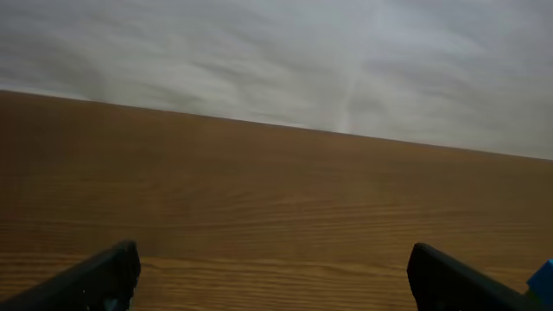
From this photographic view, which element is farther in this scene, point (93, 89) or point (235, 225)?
point (93, 89)

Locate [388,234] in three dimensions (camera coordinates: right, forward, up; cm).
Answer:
(16.3, 38.6, -10.8)

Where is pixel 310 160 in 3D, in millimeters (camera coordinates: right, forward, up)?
(77, 536, -8)

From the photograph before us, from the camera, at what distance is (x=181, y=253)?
302mm

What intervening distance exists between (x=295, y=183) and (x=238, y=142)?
15.4 cm

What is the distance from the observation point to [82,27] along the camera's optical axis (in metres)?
0.522

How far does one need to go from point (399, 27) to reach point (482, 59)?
0.219 meters

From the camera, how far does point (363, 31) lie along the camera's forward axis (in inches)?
22.35

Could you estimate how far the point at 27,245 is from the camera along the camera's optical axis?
0.279m

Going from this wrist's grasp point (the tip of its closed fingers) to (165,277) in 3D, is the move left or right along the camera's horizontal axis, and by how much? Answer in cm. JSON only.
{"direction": "left", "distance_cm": 10.3}

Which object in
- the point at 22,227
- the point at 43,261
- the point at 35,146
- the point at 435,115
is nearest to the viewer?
the point at 43,261

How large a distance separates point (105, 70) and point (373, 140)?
1.998 feet

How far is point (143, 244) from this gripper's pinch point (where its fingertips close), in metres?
0.258

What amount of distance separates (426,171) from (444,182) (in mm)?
41

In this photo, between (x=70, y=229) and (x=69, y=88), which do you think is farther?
(x=69, y=88)

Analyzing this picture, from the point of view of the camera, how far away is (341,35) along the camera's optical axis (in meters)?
0.569

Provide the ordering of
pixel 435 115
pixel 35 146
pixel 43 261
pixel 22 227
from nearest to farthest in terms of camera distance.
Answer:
pixel 43 261 → pixel 22 227 → pixel 35 146 → pixel 435 115

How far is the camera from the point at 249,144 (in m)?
0.547

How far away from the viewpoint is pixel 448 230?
417mm

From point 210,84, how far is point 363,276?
0.466 m

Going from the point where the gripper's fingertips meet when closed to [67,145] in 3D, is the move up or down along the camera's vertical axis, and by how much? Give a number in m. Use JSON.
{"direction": "up", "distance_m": 0.052}

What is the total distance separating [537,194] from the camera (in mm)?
571

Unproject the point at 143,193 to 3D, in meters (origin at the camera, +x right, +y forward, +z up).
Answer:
(-0.170, 0.373, -0.050)

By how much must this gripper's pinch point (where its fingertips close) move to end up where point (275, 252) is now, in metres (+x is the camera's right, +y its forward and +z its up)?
(0.005, 0.228, -0.076)

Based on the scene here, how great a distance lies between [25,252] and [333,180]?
0.412 meters

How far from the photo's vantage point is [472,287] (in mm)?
67
